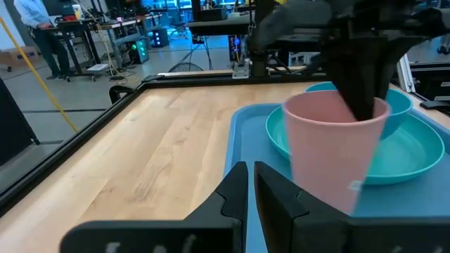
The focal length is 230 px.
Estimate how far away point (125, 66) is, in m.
4.103
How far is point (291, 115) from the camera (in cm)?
17.7
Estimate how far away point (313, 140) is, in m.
0.170
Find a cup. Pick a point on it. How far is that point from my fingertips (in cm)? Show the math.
Where the fingertips would meet: pixel (248, 168), depth ≈ 11.0 cm
Cup: pixel (332, 140), depth ≈ 16.3 cm
Forward = object depth - fingertip depth = 16.3 - 11.0 = 5.3 cm
Right of the fingertips ≈ 6.6 cm
Down from the fingertips ≈ -1.1 cm
Distance = √(forward² + right² + down²) = √(5.3² + 6.6² + (-1.1)²) = 8.5 cm
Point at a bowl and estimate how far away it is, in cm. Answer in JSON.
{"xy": [399, 101], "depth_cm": 34.2}
